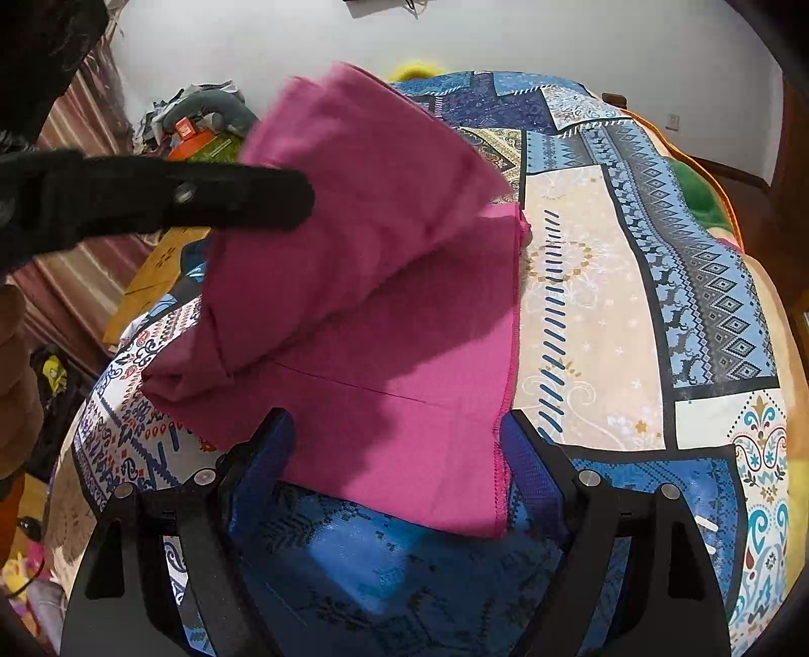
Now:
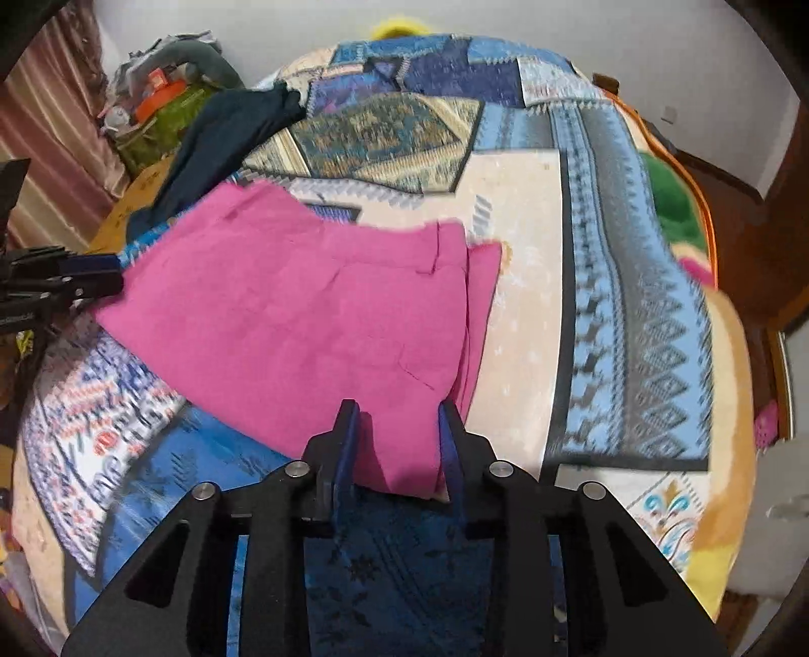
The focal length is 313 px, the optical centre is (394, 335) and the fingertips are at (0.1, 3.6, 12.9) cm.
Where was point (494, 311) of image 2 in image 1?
[588, 294]
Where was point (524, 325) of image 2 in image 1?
[617, 300]
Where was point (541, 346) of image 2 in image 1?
[636, 313]
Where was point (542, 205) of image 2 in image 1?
[599, 211]
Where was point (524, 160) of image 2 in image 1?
[573, 177]
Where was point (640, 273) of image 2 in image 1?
[691, 250]
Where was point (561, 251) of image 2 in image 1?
[627, 243]
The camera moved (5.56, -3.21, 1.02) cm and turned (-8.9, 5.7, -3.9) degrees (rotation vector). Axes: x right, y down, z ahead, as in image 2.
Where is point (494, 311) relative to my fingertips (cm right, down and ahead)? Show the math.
Match in image 1: (588, 294)
Lens distortion: too large to triangulate
Depth by eye ≈ 16.7 cm
Right of the camera ≈ 5.5 cm
Down from the camera ≈ -1.3 cm
From the fingertips = (right, down, depth) - fingertips = (5.5, -1.3, 16.7) - (0.1, 3.6, 12.9) = (5.4, -4.9, 3.8) cm
Would closing now pinch that exact spot? no
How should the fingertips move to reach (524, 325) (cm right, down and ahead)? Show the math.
Match in image 1: (617, 300)
Lens distortion: too large to triangulate
Depth by eye ≈ 15.4 cm
Right of the camera ≈ 6.8 cm
Down from the camera ≈ -0.5 cm
From the fingertips = (right, down, depth) - fingertips = (6.8, -0.5, 15.4) - (0.1, 3.6, 12.9) = (6.7, -4.1, 2.5) cm
Would closing now pinch that exact spot? no
